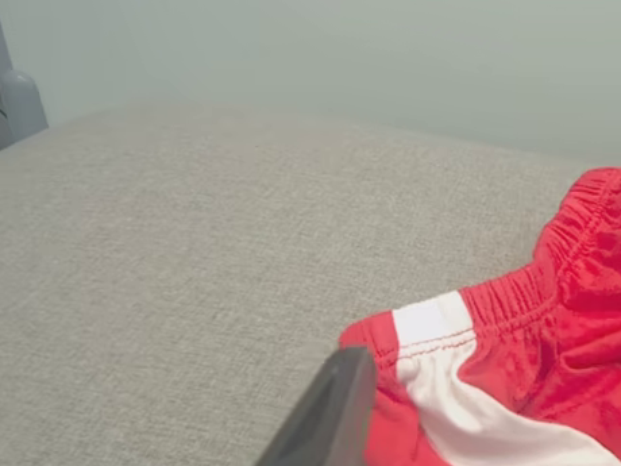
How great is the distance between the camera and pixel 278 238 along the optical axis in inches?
12.79

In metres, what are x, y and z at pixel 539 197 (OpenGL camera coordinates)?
(0.122, 0.020, -0.353)

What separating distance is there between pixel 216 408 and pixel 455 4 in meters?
0.505

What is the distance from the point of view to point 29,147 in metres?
0.431

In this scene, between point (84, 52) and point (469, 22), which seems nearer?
point (469, 22)

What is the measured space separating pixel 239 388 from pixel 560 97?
0.510m

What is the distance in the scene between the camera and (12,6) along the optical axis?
0.800 metres

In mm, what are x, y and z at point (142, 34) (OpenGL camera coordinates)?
(-162, 199, -766)

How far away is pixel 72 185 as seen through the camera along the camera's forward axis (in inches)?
15.12

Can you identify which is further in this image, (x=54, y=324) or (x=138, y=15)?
(x=138, y=15)

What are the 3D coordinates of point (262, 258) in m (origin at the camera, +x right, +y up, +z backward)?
(-0.019, -0.012, -0.311)

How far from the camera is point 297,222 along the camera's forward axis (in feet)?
1.110

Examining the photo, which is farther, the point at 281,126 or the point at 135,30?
the point at 135,30

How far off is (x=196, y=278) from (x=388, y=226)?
8.9 cm

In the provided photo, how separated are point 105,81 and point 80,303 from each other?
57.2 cm

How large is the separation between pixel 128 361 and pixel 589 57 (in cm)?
51.8

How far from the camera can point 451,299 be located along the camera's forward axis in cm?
19.4

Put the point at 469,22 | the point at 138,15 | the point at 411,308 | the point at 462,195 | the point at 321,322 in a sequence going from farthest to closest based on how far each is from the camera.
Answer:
1. the point at 138,15
2. the point at 469,22
3. the point at 462,195
4. the point at 321,322
5. the point at 411,308

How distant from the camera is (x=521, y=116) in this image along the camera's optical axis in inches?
26.04

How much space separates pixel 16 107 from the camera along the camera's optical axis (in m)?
0.893

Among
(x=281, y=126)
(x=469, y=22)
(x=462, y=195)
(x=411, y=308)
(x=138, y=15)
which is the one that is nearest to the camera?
(x=411, y=308)

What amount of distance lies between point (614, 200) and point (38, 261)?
0.786 ft

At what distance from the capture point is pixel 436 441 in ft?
0.592
